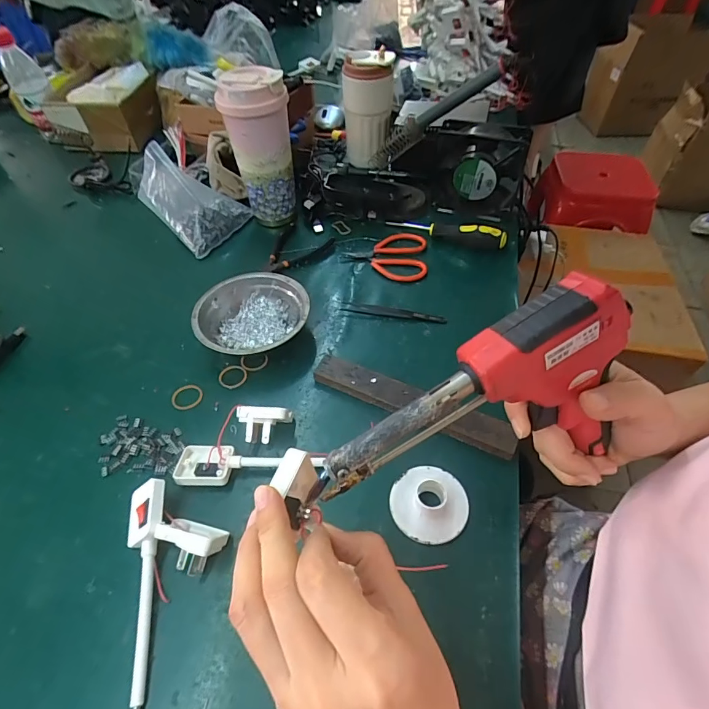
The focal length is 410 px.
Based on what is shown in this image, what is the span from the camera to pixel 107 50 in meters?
0.725

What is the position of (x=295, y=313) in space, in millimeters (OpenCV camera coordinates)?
(-70, -48, 492)

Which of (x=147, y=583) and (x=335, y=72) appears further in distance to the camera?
(x=335, y=72)

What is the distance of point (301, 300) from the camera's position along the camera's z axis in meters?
0.477

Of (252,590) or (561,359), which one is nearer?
(252,590)

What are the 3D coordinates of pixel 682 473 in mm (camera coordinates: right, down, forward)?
(200, 73, 253)

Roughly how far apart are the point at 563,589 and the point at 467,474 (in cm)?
14.6

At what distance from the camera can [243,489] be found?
0.374 m

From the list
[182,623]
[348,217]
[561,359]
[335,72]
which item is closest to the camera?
[561,359]

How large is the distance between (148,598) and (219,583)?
51mm

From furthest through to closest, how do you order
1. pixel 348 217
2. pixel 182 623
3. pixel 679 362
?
pixel 679 362
pixel 348 217
pixel 182 623

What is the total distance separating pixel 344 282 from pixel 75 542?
1.263 ft

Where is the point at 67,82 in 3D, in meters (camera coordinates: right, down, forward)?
(-0.498, -0.472, 0.720)

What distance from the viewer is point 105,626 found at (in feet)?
1.012

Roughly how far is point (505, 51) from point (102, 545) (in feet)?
3.179

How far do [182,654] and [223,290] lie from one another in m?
0.346

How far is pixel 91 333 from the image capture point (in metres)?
0.486

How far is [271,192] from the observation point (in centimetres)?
56.0

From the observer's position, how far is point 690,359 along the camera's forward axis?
0.809 meters

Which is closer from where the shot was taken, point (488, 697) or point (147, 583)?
point (488, 697)

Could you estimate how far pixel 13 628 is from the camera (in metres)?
0.304

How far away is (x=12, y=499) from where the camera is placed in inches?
14.36

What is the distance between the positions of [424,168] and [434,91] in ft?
0.927
